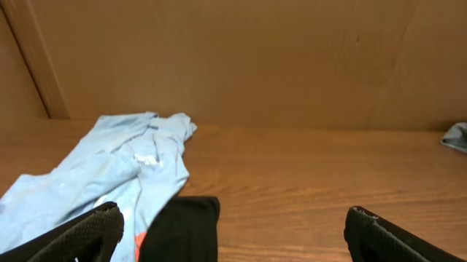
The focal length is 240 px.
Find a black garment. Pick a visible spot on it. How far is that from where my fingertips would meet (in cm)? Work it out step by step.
Where the fingertips would meet: at (231, 215), depth ≈ 9.5 cm
Black garment: at (180, 239), depth ≈ 28.4 cm
Forward = object depth - fingertip depth = 28.4 - 9.5 = 18.9 cm
Right of the fingertips ≈ -6.4 cm
Down from the fingertips ≈ 9.7 cm
Total distance = sqrt(forward^2 + right^2 + down^2) = sqrt(18.9^2 + (-6.4)^2 + 9.7^2) = 22.2 cm
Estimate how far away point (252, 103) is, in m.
0.605
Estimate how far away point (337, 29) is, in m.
0.510
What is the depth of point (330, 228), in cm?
32.6
